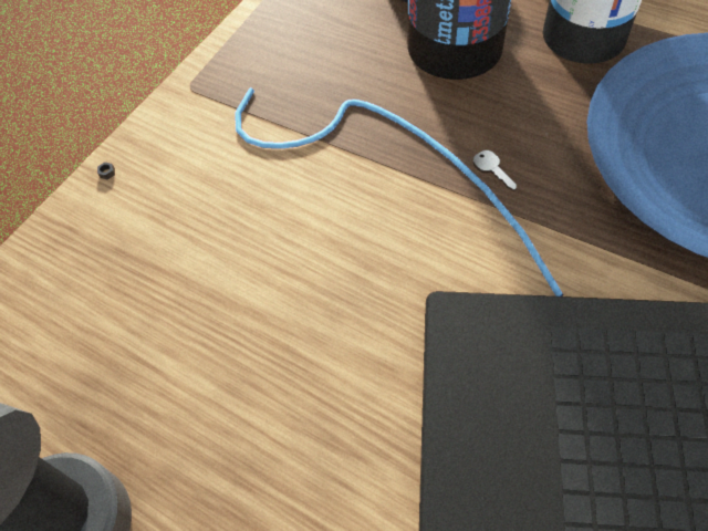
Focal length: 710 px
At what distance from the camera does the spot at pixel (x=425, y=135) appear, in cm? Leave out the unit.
59.9

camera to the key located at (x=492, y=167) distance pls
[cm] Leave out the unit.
58.0

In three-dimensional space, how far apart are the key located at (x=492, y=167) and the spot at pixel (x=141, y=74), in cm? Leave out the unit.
154.0

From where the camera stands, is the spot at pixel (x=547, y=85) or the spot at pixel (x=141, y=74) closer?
spot at pixel (x=547, y=85)

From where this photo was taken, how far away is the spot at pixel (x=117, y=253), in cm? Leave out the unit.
56.0

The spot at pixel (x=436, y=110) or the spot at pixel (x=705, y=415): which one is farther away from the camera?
spot at pixel (x=436, y=110)

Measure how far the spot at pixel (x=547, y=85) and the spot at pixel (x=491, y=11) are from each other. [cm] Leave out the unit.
8.9

